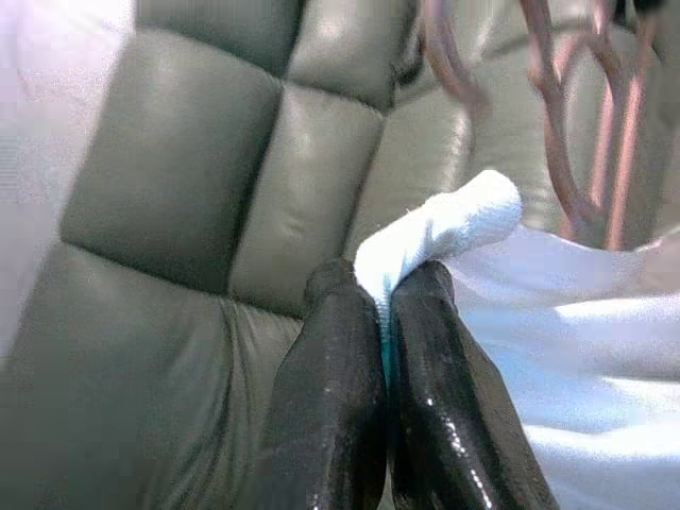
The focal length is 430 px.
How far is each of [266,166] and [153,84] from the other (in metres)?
0.27

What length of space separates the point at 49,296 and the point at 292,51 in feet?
2.36

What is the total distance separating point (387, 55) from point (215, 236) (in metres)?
0.53

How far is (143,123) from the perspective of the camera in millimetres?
857

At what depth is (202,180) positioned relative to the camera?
2.856 feet

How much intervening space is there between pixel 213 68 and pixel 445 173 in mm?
520

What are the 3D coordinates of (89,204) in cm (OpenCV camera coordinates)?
(-52.0, -10.1, 86.9)

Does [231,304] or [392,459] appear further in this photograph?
[231,304]

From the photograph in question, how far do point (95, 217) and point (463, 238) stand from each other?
94.2cm

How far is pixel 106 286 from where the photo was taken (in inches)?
33.14

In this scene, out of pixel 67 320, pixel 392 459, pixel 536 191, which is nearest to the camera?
pixel 392 459

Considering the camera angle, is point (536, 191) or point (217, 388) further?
point (217, 388)

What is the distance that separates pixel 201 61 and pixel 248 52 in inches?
4.05

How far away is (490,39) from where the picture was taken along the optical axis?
76.9cm

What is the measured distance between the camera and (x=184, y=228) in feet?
2.86

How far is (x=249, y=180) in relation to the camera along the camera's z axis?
3.001 feet

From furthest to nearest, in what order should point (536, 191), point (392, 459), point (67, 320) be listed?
1. point (67, 320)
2. point (536, 191)
3. point (392, 459)

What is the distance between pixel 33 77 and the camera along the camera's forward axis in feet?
3.00

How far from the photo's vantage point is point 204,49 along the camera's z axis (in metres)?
0.88

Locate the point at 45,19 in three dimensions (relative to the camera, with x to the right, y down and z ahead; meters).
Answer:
(-0.641, -0.501, 0.912)

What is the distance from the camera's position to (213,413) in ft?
2.73

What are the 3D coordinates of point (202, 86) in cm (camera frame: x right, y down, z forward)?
(-28.9, -34.0, 86.6)

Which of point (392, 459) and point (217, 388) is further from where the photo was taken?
point (217, 388)
